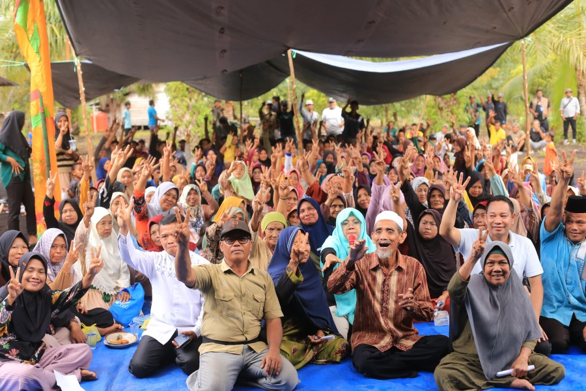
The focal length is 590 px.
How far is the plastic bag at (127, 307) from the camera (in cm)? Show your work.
Edge pixels: (141, 284), (117, 322)
Real span ≈ 37.2 cm
Span in pixels = sqrt((141 - 117)^2 + (322 - 284)^2) = 45 px
Distance = focal length * real span / span in pixels = 590 * 37.2 / 45 = 487.7 cm
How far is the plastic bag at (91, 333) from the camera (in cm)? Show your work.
Edge pixels: (81, 324), (100, 340)
Real span ≈ 19.4 cm
Span in pixels = sqrt((100 - 81)^2 + (340 - 324)^2) = 25 px
Distance = focal length * real span / span in pixels = 590 * 19.4 / 25 = 457.8 cm
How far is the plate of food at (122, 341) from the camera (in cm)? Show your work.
Edge pixels: (103, 341), (137, 339)
Real span ≈ 26.1 cm
Span in pixels = sqrt((137 - 103)^2 + (341 - 339)^2) = 34 px
Distance = focal length * real span / span in pixels = 590 * 26.1 / 34 = 452.9 cm
